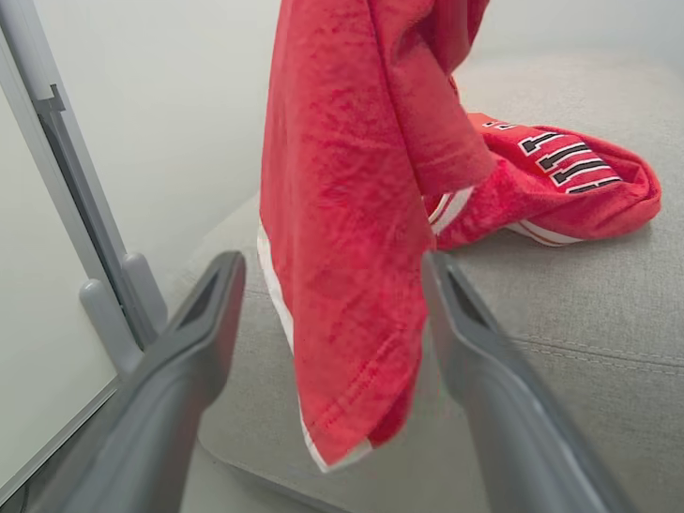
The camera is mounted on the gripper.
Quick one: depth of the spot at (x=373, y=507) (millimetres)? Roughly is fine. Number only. 422
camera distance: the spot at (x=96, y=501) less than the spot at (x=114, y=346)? Yep
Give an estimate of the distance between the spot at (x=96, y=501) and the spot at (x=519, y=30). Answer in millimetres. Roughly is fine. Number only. 1300
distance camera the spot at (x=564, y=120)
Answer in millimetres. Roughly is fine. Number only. 552
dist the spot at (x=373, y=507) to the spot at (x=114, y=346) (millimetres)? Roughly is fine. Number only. 480
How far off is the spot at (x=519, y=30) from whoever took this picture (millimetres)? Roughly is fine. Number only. 1107
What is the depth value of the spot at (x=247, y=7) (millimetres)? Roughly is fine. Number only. 885
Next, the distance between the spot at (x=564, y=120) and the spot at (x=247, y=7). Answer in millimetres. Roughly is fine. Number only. 658
